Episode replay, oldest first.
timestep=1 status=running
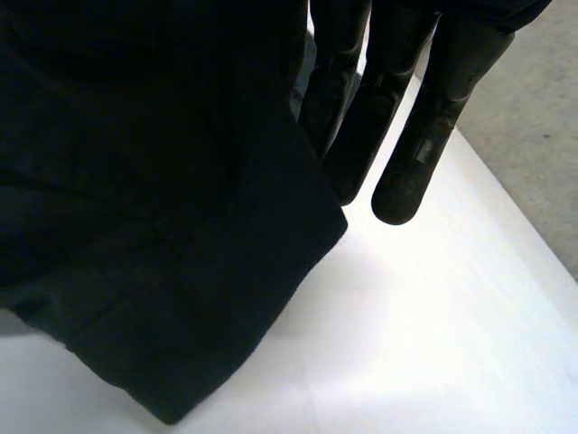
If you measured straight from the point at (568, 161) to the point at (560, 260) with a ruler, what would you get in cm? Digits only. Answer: 15.7
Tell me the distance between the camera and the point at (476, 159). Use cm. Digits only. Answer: 63.9
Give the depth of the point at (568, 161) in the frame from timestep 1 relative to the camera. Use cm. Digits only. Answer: 55.4
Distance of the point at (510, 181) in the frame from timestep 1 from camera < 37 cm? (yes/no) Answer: No.
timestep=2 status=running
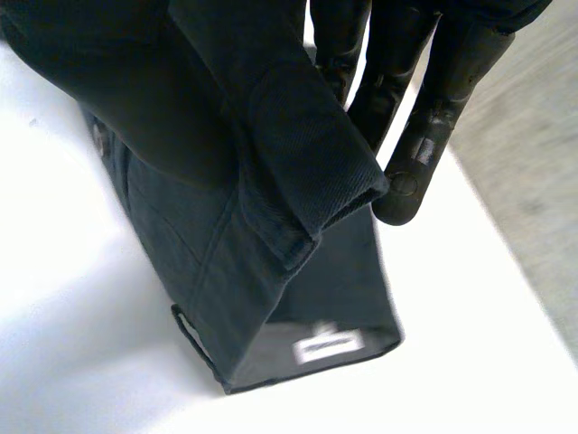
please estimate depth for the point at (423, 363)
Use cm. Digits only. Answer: 36.8
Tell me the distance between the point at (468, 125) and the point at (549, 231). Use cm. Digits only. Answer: 23.6
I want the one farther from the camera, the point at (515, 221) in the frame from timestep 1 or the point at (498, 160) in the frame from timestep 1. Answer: point at (498, 160) in the frame from timestep 1
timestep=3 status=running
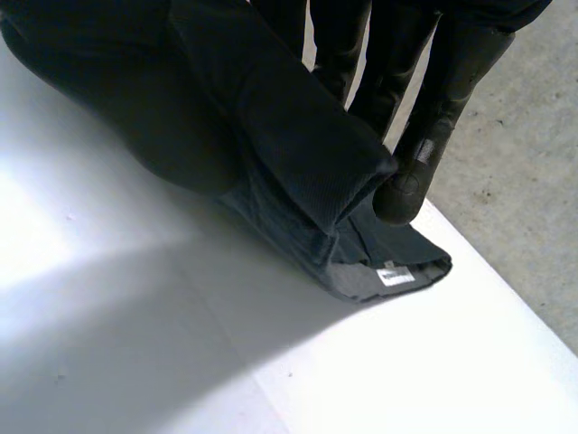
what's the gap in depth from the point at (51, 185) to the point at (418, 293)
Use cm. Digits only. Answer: 17.2
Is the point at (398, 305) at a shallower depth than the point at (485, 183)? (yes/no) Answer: Yes.
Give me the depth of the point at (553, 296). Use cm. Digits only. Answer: 56.3
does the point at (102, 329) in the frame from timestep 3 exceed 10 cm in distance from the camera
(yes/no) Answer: Yes.
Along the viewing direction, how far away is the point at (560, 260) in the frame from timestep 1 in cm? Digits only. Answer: 53.9
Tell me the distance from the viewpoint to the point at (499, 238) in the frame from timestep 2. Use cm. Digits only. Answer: 64.4
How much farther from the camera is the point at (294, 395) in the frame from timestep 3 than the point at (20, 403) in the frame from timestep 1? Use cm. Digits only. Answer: 8.9
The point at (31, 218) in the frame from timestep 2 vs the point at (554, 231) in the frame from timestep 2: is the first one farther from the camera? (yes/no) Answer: No.
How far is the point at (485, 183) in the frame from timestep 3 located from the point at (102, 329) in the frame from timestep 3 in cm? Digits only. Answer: 61.1
